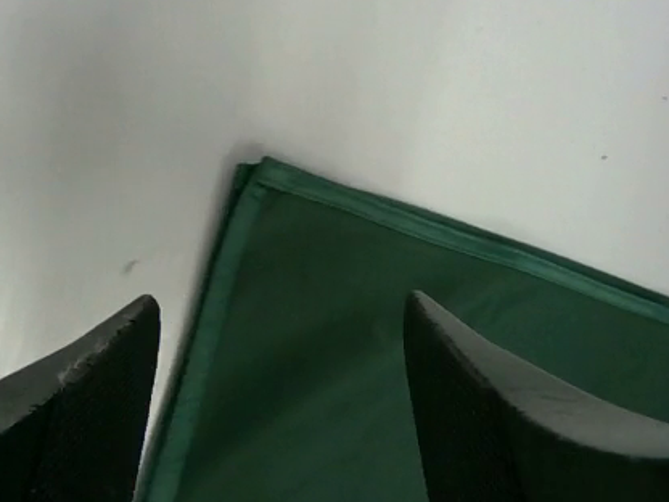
nearer the camera, pixel column 459, row 401 or pixel column 235, row 116: Pixel column 459, row 401
pixel column 16, row 480 depth (from camera): 7 centimetres
depth reading for pixel column 230, row 52: 20 centimetres
